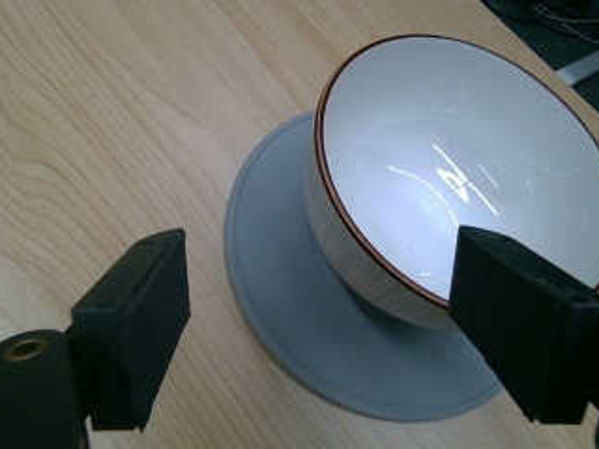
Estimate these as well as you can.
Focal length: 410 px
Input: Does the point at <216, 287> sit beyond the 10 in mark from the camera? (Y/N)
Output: N
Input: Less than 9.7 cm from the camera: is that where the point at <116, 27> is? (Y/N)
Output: N
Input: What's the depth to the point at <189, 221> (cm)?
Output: approx. 18.0 cm
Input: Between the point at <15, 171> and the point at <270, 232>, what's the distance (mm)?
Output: approx. 113 mm
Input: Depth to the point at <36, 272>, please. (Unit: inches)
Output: approx. 6.1 in
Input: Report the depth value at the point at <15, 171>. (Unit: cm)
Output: approx. 17.0 cm
